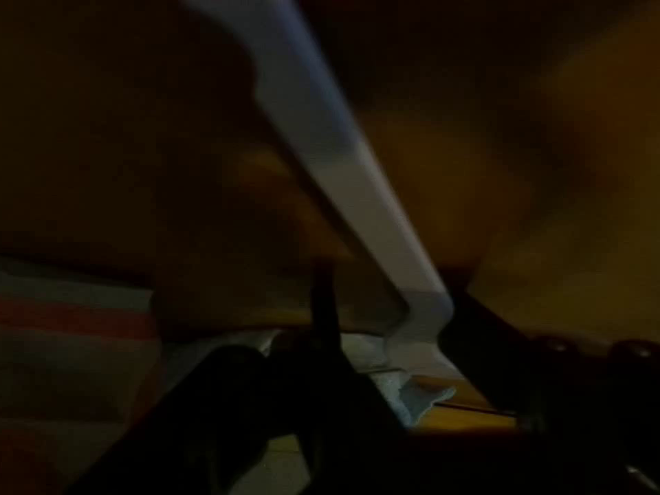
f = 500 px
pixel (191, 143)-to-pixel (89, 249) depth gap - 45 mm
Euclidean pixel (38, 443)–pixel (89, 249) - 55 mm
nearer item, pixel (38, 443) vs pixel (627, 149) - pixel (627, 149)
estimated depth of pixel (127, 176) - 110 mm
pixel (478, 205) z-depth - 120 mm
